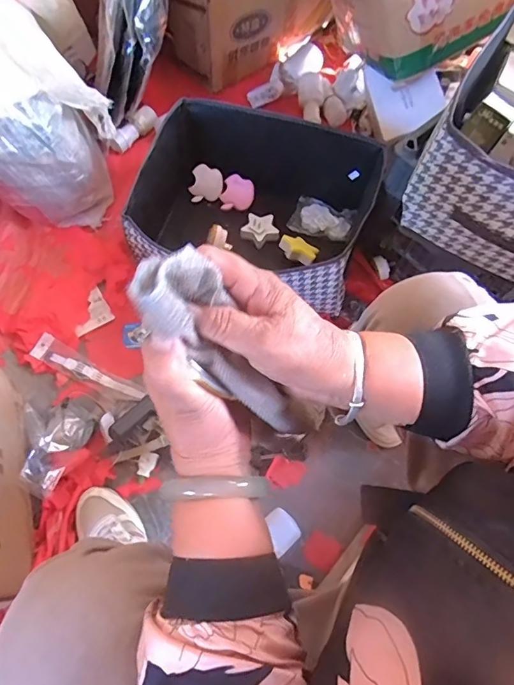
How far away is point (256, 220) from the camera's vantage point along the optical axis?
0.940 metres

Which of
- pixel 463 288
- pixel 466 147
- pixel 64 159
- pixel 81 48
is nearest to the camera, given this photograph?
pixel 463 288

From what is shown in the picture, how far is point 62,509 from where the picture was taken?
28.83 inches

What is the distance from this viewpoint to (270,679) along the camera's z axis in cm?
25.3

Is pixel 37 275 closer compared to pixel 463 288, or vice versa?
pixel 463 288

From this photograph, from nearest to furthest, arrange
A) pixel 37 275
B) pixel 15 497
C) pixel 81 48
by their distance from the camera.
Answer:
pixel 15 497, pixel 37 275, pixel 81 48

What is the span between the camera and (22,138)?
736 mm

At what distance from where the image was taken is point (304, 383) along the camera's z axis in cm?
28.4

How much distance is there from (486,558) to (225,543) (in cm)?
14.8

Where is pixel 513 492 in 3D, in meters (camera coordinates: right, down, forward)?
(0.132, 0.077, 0.234)

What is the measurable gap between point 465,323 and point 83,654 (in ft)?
1.074

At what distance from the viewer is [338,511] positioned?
77.0 centimetres

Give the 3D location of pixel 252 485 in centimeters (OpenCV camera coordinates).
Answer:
(-0.3, 9.6, 30.4)

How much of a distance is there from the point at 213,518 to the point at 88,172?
2.651 feet

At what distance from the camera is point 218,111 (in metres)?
0.885

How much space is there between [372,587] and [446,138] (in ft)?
1.568

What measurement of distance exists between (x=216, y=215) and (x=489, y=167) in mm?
603

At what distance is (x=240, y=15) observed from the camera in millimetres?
1039

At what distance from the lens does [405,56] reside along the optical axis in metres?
0.863

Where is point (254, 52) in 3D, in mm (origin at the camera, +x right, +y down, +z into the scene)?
(-7, -732, 1144)

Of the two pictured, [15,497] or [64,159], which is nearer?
[15,497]

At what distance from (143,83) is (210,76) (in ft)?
0.909

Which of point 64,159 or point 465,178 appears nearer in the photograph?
point 465,178
